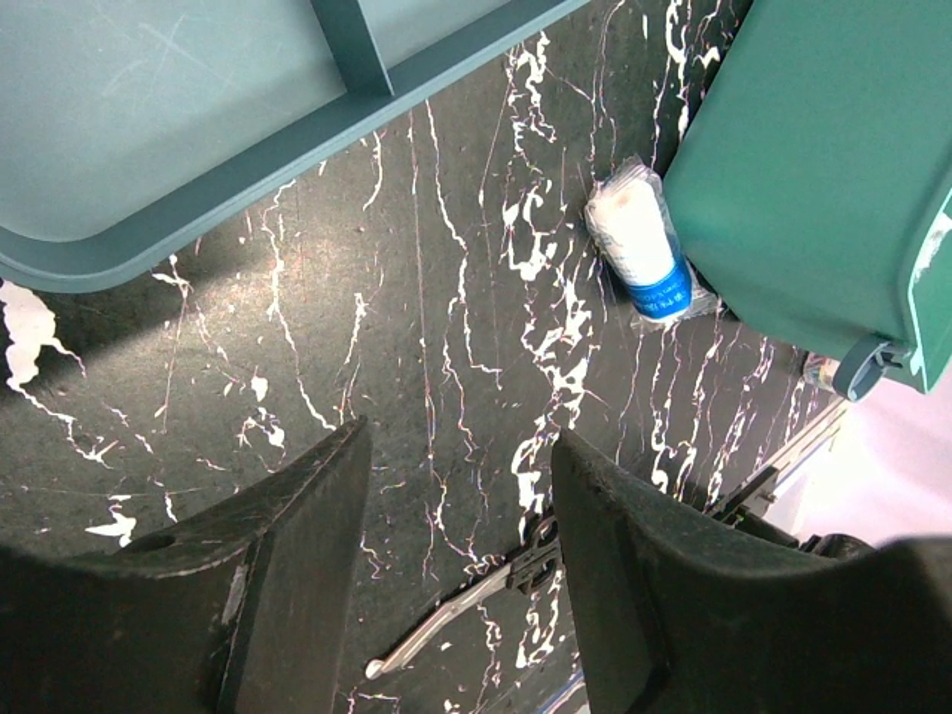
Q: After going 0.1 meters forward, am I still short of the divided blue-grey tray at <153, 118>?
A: no
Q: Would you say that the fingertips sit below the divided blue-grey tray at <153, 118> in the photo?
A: yes
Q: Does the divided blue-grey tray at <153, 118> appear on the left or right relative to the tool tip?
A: left
